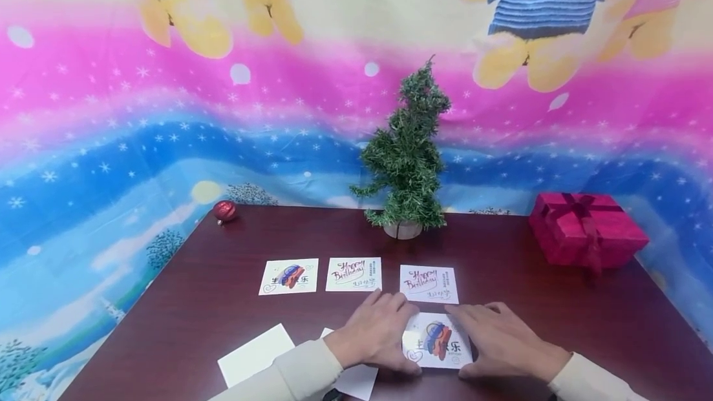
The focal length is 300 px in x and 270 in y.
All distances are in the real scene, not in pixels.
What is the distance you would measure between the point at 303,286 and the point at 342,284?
76mm

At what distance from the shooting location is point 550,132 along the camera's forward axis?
61.7cm

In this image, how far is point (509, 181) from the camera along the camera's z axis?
0.718 metres

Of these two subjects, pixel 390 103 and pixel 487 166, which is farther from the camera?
pixel 487 166

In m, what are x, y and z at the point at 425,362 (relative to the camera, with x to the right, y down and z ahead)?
(0.104, 0.271, 0.451)

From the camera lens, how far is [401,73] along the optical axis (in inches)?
22.35

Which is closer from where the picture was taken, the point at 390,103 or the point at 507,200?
the point at 390,103

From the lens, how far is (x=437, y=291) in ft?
1.915

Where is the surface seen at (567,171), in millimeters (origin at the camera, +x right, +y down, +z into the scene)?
(478, -73, 669)

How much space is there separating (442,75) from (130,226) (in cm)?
66.2

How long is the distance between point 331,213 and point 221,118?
349mm

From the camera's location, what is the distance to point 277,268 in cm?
64.0

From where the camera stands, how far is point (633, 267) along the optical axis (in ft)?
2.005

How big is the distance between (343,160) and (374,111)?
0.517 ft

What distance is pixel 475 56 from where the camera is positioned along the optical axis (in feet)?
1.723

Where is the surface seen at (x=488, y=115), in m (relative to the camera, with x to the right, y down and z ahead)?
(0.251, -0.179, 0.568)

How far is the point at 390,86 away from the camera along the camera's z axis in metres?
0.589

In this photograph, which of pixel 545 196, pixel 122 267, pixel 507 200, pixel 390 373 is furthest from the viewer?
pixel 507 200

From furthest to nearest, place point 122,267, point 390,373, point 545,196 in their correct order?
point 545,196 > point 122,267 > point 390,373

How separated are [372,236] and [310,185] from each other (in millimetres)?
204

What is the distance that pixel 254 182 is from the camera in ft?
2.525

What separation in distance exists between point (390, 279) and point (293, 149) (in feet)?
1.244

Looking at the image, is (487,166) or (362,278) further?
(487,166)
